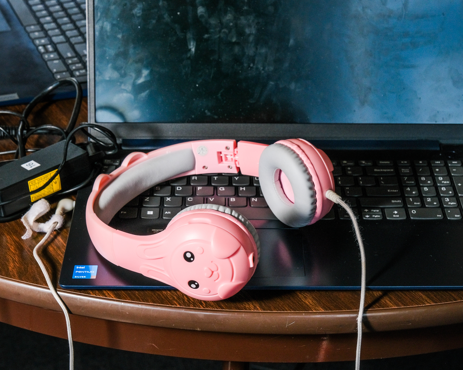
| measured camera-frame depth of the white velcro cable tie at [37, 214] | 59.0 centimetres |
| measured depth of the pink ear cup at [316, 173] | 53.7 centimetres |
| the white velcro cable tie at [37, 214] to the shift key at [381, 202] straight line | 32.1 centimetres |
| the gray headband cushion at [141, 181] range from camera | 60.4 centimetres |
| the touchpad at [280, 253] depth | 56.3 centimetres |
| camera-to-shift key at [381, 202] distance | 60.9 centimetres |
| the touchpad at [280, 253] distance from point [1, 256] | 24.5 centimetres |
